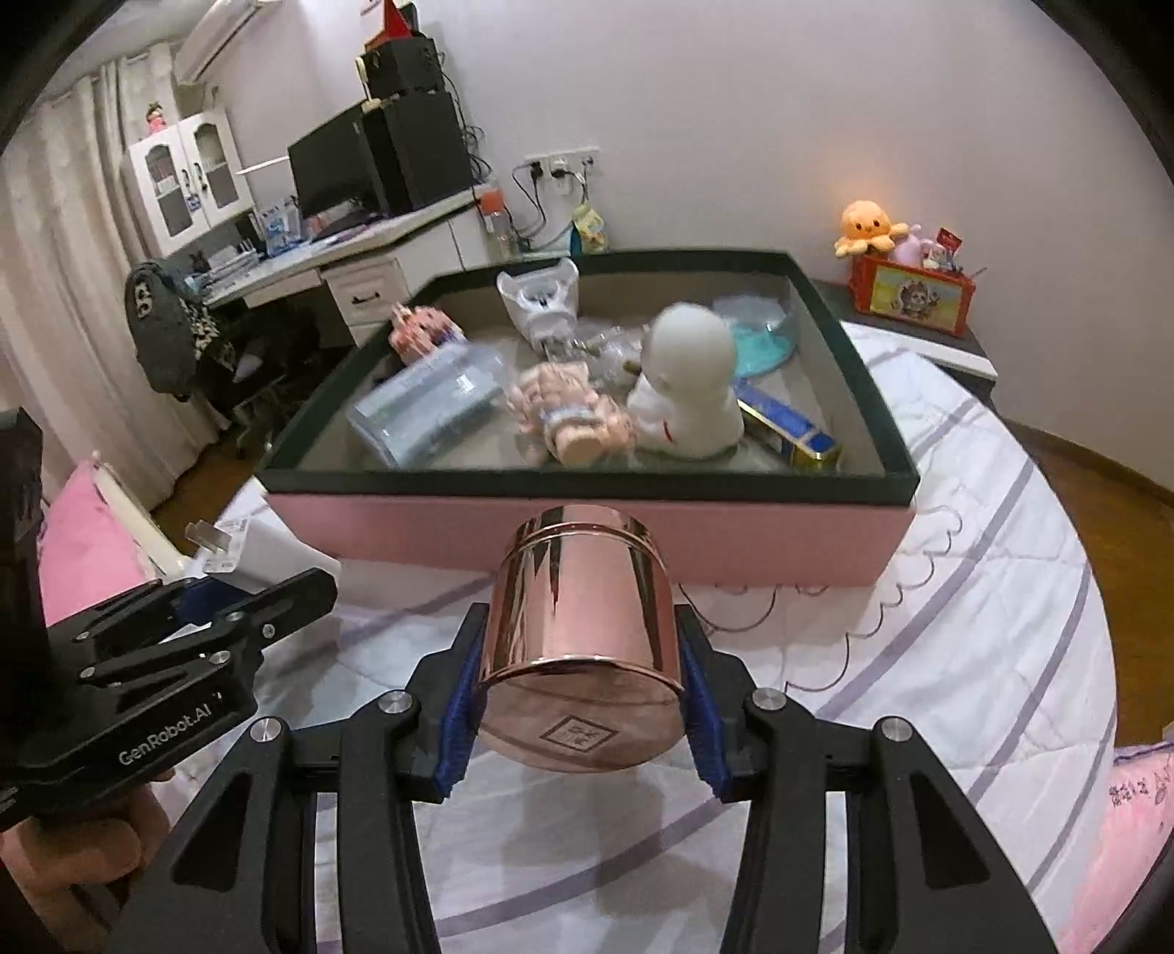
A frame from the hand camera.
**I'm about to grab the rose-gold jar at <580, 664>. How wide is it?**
about 1.6 inches

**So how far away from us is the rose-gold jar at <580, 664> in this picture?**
about 3.0 inches

